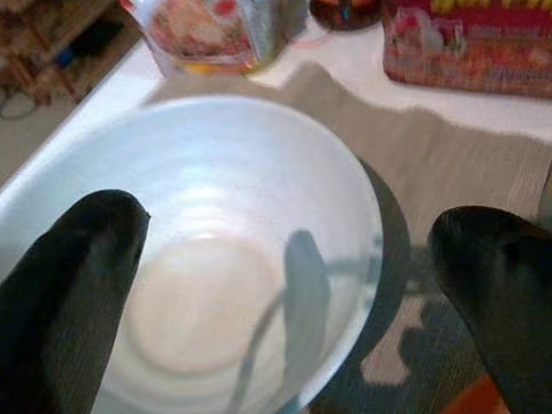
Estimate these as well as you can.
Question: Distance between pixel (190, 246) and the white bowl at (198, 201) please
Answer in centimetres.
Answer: Approximately 2 centimetres.

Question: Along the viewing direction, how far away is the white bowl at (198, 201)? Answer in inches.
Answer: Approximately 9 inches.

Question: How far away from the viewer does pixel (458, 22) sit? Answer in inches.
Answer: Approximately 10 inches.

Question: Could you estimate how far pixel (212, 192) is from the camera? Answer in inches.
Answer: Approximately 9 inches.

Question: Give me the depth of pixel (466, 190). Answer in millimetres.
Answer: Approximately 236 millimetres.

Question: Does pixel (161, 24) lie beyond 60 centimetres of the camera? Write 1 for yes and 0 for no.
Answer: 0

